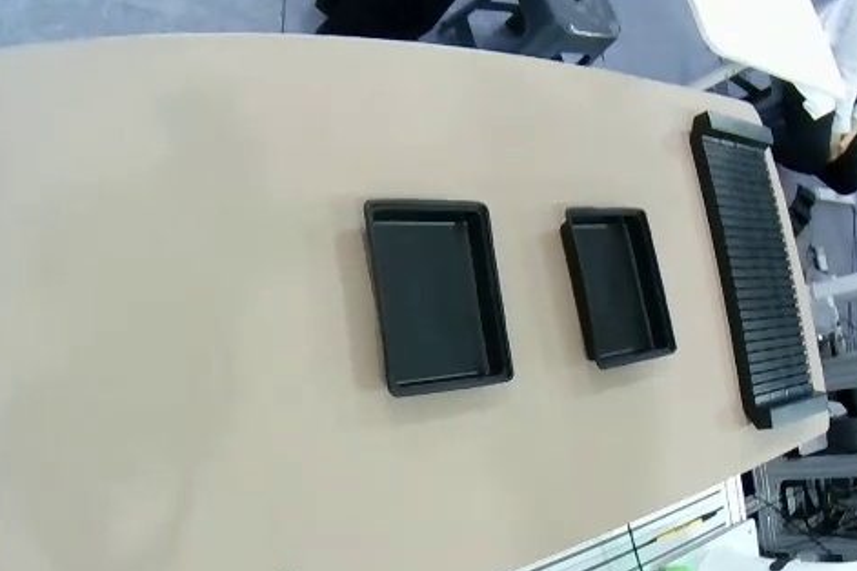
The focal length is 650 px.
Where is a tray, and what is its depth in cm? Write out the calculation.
Location: (615, 279)
Opposite edges: (601, 210), (634, 363)
Apparent span = √((634 - 601)² + (363 - 210)²) = 157 px
True span ≈ 19.2 cm
Distance = focal length × true span / apparent span = 650 × 19.2 / 157 = 79.5 cm
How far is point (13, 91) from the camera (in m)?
0.45
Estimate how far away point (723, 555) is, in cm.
100.4
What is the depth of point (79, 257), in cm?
48.0
